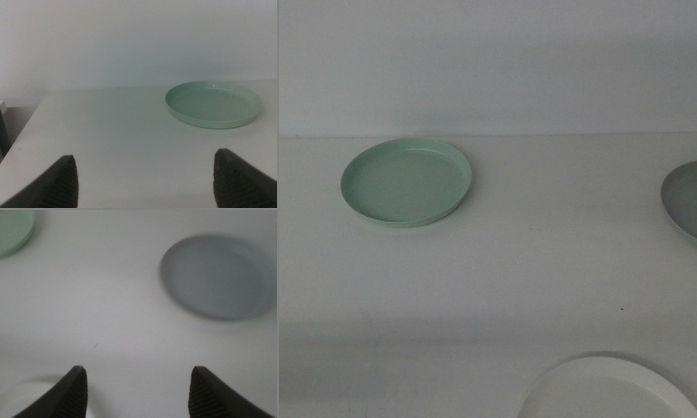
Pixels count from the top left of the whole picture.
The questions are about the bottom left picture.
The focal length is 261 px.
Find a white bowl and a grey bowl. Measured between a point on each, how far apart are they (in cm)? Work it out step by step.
White bowl: pixel (27, 398), depth ≈ 36.9 cm
Grey bowl: pixel (219, 275), depth ≈ 44.0 cm
Offset across the image ≈ 34.8 cm
Depth offset = 44.0 - 36.9 = 7.1 cm
Total distance = √(offset across the image² + depth offset²) = √(34.8² + 7.1²) = 35.5 cm
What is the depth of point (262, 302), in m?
0.406
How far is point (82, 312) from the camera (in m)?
0.426
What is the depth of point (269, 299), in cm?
40.8
